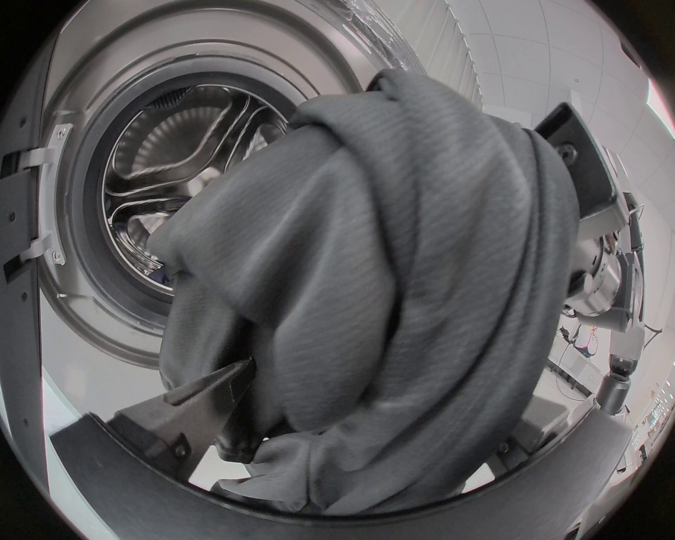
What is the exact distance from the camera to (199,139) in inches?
11.06

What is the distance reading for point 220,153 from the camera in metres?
0.319

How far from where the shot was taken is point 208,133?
0.286 metres

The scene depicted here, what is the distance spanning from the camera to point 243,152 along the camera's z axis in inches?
14.06

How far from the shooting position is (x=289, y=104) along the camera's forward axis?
0.152 meters
